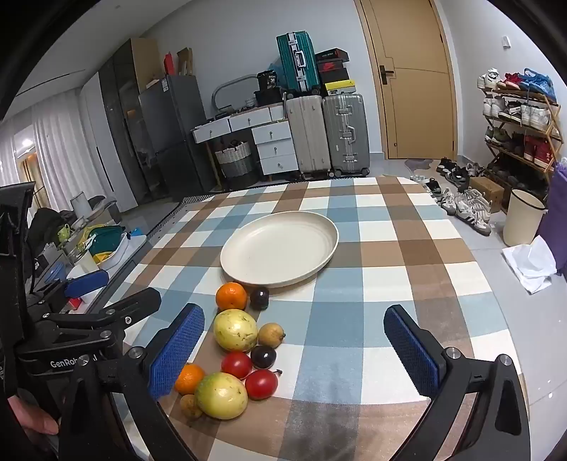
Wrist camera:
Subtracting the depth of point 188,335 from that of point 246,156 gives 195 centimeters.
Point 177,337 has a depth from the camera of 8 centimeters.
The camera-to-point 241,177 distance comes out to 209 centimeters.
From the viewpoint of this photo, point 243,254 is 38 centimeters away.
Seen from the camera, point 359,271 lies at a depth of 30 centimeters.
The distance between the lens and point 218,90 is 199 centimeters.
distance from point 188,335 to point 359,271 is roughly 26 centimeters
